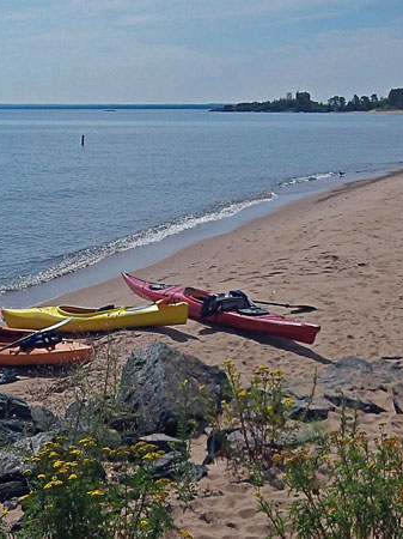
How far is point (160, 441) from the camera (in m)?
5.887
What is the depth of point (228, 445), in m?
5.801
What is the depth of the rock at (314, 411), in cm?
644.1
